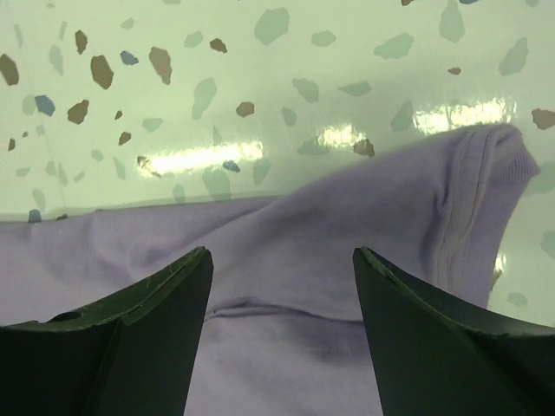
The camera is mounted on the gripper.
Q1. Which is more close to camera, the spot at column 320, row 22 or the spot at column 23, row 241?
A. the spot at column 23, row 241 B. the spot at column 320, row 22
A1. B

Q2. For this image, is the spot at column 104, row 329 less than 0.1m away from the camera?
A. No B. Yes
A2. B

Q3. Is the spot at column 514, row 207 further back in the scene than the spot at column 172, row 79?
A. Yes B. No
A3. B

